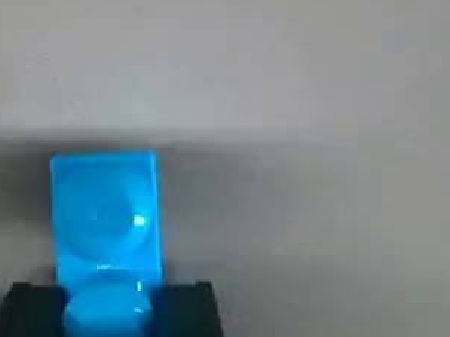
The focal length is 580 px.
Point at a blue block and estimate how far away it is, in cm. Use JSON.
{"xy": [104, 230], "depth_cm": 14.1}
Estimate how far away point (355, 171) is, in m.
0.21
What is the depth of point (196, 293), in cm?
14.0
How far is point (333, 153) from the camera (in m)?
0.21
